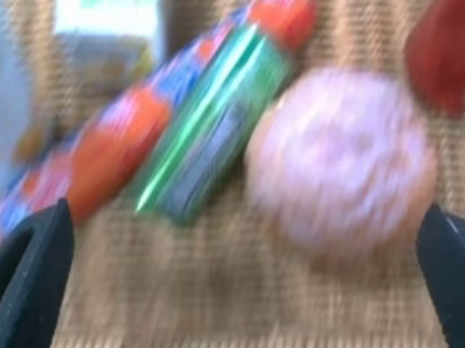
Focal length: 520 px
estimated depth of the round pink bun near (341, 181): 7.0 inches.
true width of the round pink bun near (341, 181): 2.7 inches.
